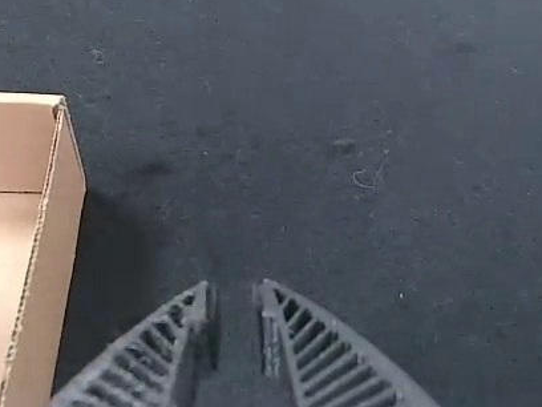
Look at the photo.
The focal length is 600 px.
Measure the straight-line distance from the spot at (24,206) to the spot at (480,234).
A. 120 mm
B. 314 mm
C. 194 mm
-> C
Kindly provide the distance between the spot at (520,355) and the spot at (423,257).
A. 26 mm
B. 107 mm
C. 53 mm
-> C
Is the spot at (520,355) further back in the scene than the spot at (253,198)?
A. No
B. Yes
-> A
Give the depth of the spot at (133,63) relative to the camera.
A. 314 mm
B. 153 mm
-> A
